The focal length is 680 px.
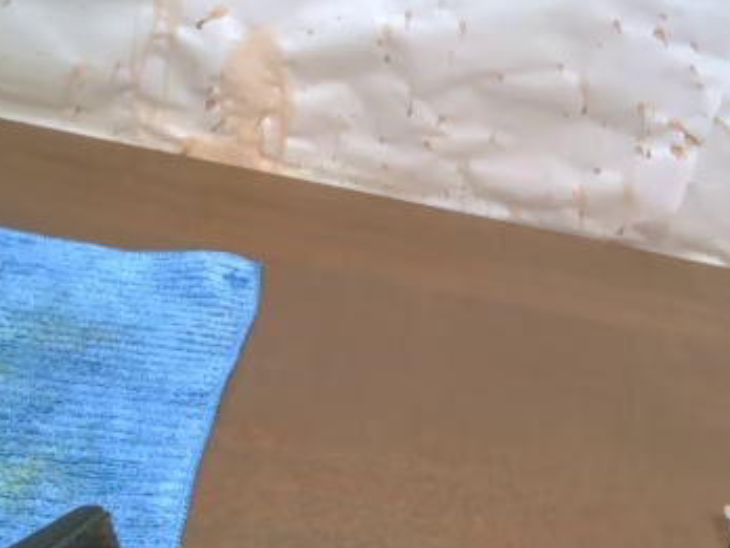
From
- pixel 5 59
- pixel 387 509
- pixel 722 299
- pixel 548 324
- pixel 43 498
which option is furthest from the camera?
pixel 5 59

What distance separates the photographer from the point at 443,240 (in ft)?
1.85

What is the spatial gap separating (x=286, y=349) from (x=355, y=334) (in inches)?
1.88

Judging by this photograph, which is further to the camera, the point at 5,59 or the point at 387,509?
the point at 5,59

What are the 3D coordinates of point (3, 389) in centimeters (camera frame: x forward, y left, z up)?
(33.4, 17.3, -5.6)

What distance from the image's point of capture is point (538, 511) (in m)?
0.32

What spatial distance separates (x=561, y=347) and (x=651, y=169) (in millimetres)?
234

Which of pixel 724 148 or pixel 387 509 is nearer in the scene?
pixel 387 509

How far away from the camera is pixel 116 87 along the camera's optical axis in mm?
602

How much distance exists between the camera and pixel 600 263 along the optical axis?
58.2 centimetres

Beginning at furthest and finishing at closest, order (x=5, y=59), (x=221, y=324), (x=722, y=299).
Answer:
(x=5, y=59), (x=722, y=299), (x=221, y=324)

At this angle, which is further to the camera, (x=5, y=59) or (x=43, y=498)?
(x=5, y=59)

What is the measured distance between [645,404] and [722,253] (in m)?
0.29

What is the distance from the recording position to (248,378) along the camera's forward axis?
0.37 meters

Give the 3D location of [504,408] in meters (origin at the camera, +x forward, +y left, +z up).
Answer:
(0.389, -0.082, -0.078)

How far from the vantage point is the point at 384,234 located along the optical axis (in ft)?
1.82

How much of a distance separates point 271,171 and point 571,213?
0.908 feet

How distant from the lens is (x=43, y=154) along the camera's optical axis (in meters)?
0.57

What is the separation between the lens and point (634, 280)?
1.856 feet

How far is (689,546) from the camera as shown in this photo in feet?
1.05

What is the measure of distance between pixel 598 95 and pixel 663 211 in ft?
0.42

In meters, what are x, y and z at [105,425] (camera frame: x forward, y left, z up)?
(0.324, 0.121, -0.071)

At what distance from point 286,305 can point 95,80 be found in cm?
30.4
